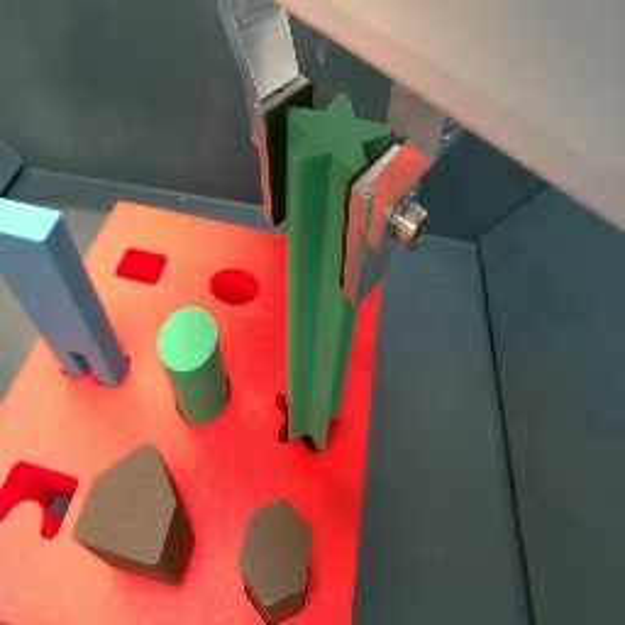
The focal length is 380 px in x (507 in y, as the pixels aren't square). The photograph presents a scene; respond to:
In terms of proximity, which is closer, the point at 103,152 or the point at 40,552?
the point at 40,552

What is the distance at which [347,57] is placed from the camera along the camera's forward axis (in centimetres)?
32.8

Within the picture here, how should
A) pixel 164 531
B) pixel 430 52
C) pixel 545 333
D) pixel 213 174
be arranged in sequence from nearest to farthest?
pixel 430 52
pixel 164 531
pixel 545 333
pixel 213 174

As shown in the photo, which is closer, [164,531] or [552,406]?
[164,531]

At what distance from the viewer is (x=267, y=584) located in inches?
6.10

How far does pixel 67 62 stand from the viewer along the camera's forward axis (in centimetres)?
35.8

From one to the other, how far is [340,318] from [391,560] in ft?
0.52

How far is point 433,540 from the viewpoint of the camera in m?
0.26

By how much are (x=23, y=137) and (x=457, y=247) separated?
0.47 meters

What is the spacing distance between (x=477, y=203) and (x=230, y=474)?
30.0cm

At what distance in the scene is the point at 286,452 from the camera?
9.18 inches

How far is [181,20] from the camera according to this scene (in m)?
0.33

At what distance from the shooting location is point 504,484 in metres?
0.28

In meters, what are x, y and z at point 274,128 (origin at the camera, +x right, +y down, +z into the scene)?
(-0.011, -0.050, 0.137)

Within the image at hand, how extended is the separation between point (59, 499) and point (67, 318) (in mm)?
111

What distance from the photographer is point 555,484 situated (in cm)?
25.4

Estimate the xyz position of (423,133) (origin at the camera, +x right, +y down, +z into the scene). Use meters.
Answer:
(0.031, -0.036, 0.100)

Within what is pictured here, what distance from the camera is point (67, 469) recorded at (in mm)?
221

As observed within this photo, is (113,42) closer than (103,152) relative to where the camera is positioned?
Yes

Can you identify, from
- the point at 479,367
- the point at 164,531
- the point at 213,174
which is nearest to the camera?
the point at 164,531

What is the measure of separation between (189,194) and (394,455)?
0.943ft

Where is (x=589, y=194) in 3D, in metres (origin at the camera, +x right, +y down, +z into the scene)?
(0.046, -0.014, 0.061)

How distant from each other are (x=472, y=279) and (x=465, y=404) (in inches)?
4.20
